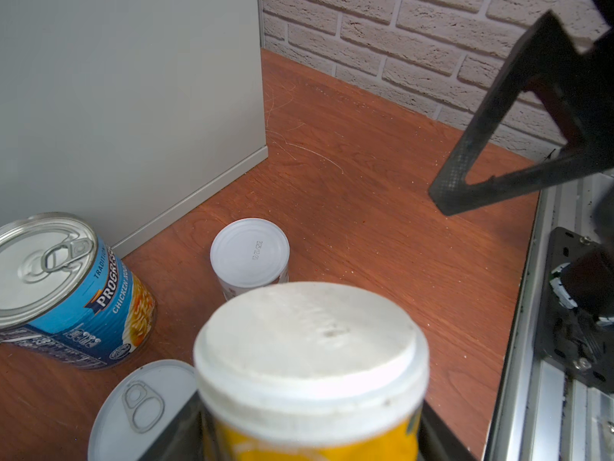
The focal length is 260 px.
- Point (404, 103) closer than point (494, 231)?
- No.
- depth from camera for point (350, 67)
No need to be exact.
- Approximately 63 centimeters.
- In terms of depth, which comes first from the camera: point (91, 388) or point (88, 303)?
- Point (88, 303).
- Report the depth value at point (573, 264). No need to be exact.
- Approximately 29 centimeters.
